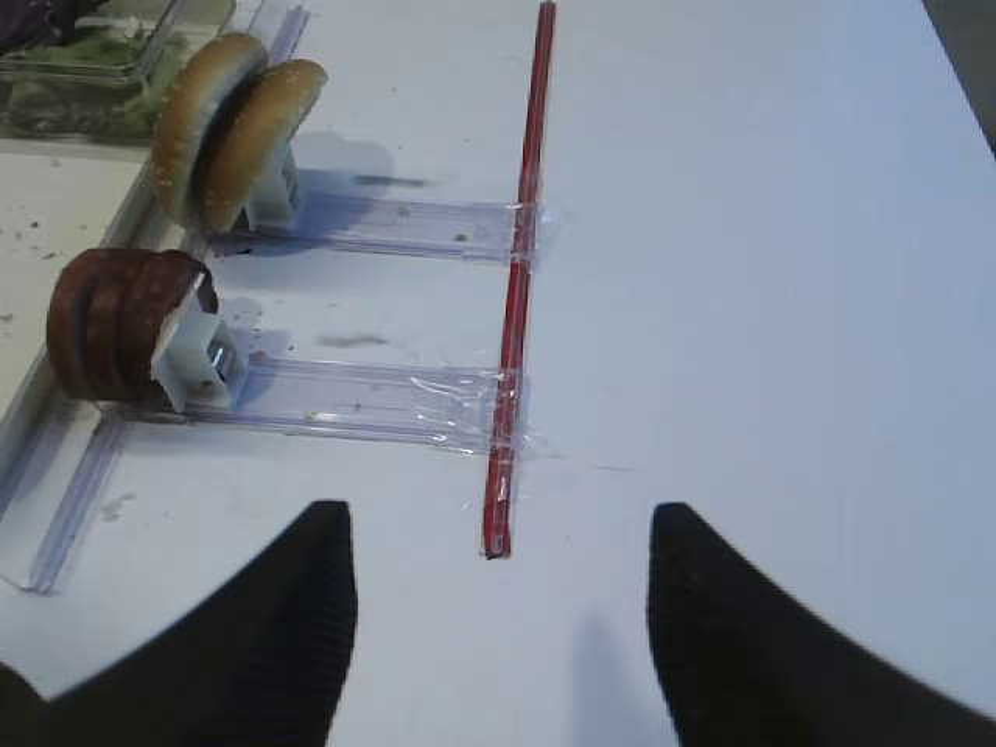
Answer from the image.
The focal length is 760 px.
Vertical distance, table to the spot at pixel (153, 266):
2 inches
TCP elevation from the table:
7 inches
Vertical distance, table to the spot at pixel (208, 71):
4 inches
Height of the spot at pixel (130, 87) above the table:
1 inch
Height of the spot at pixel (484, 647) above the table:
0 inches
